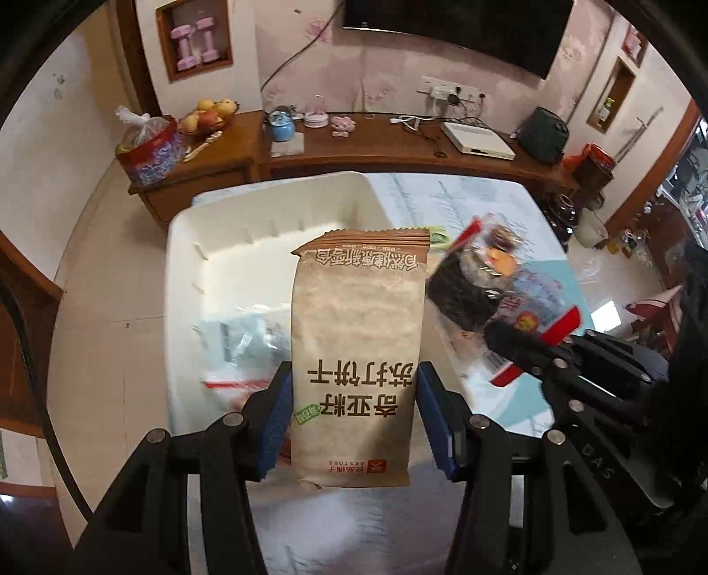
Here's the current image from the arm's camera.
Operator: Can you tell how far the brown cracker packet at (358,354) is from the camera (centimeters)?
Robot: 12.3 centimeters
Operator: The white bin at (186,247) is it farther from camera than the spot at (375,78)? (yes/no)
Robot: No
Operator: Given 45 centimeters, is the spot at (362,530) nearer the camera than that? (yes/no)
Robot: Yes
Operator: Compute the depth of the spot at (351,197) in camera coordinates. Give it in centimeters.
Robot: 34.2 centimeters
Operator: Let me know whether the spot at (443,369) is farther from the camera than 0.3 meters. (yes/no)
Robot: No
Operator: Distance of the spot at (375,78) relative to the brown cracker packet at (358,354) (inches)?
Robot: 51.4 inches
